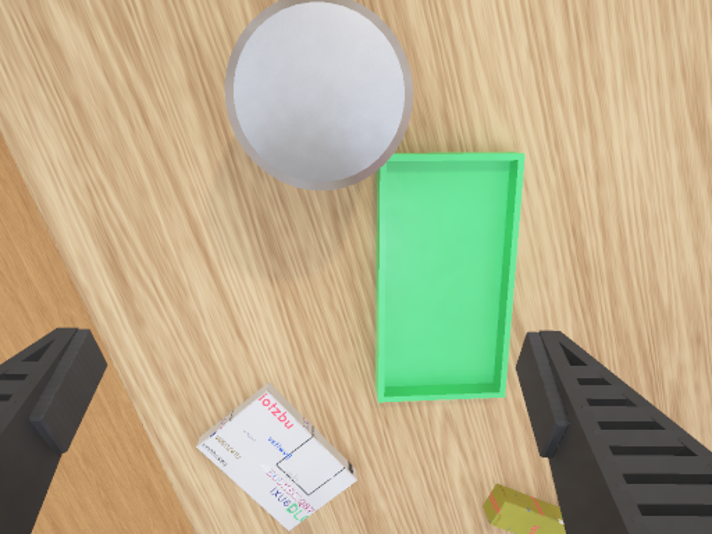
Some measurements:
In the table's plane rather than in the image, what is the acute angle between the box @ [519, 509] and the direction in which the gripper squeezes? 25°.
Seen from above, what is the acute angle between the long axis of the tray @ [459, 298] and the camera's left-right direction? 90°.
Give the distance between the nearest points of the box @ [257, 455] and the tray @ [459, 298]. 5.1 cm.
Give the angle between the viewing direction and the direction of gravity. 16°.
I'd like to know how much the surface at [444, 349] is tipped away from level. 0°.
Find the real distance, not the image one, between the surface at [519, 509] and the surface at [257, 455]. 19.1 cm.
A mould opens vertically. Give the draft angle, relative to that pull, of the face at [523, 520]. 90°.
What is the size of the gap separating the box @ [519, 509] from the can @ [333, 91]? 26.1 cm.
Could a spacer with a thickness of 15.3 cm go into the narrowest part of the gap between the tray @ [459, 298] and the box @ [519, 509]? No.
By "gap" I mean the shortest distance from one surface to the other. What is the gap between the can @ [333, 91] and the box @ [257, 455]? 14.7 cm.
